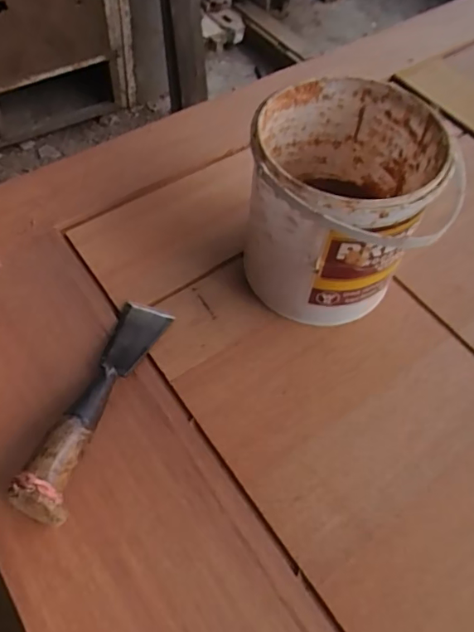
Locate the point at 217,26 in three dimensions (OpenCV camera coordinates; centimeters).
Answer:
(-8.1, -119.8, 210.1)

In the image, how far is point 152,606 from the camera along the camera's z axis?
42.3 centimetres

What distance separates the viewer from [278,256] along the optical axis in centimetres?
51.4

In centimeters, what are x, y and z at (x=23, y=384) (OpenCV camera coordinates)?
(-21.4, 6.9, 51.2)

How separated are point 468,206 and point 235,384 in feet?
1.31

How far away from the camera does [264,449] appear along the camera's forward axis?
1.647 feet

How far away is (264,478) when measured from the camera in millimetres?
486

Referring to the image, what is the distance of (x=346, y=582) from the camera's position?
44.3cm

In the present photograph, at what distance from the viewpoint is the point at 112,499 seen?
0.46 meters

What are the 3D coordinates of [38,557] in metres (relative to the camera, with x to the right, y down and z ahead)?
(-0.170, 0.206, 0.438)

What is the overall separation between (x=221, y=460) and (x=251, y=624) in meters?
0.14

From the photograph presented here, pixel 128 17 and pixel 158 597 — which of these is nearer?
pixel 158 597

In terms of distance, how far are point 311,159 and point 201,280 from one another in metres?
0.19

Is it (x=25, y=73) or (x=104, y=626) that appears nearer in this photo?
(x=104, y=626)

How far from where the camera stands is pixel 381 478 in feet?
1.61

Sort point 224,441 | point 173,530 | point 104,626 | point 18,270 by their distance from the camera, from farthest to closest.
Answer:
1. point 18,270
2. point 224,441
3. point 173,530
4. point 104,626

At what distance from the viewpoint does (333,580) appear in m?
0.44

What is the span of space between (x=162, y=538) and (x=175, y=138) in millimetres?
523

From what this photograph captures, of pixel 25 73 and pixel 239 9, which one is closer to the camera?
pixel 25 73

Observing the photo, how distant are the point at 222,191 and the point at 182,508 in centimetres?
40.2

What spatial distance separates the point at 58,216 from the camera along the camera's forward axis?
63.7cm

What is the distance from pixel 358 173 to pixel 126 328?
1.048 feet

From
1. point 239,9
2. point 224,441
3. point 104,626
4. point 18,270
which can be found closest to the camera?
point 104,626
